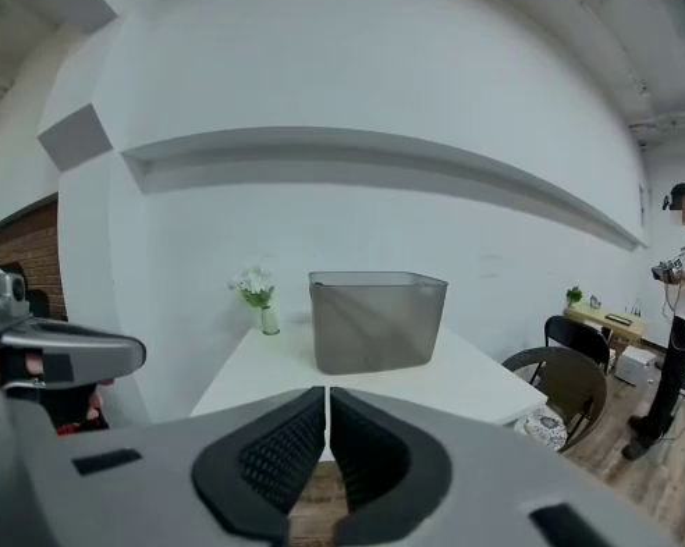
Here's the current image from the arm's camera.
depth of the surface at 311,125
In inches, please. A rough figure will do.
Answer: That's 24 inches.
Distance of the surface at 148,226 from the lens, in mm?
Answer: It's 684 millimetres away.
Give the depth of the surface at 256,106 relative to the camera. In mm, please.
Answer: Somewhere near 571 millimetres.
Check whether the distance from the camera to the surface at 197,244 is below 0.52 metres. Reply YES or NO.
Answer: NO
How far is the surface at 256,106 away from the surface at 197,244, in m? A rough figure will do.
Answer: About 0.56 metres.
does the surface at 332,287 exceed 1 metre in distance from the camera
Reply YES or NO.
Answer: NO
